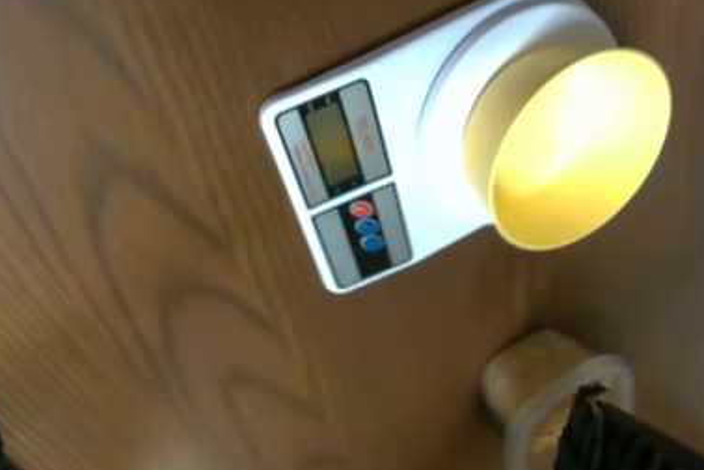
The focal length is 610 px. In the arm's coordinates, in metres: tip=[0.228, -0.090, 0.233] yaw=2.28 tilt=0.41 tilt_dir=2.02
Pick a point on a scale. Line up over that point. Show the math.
Scale: at (386, 135)
Going straight down, the gripper lands at: (82, 39)
Offset right in the picture ≈ 0.157 m
Offset up in the picture ≈ -0.063 m
Picture right, in the arm's axes = (cos(yaw), sin(yaw)) = (cos(2.28), sin(2.28)) = (-0.651, 0.759)
Picture up, in the arm's axes = (-sin(yaw), cos(yaw)) = (-0.759, -0.651)
Move = offset right × picture right + offset up × picture up = 0.157 × (-0.651, 0.759) + (-0.063) × (-0.759, -0.651) = (-0.054, 0.160) m
Target = tip + move = (0.228, -0.090) + (-0.054, 0.160) = (0.174, 0.070) m
Length of the move = √((-0.054)² + 0.160²) = 0.169 m
Lined up before moving (within 0.02 m)? 0.169 ≥ 0.02, so no
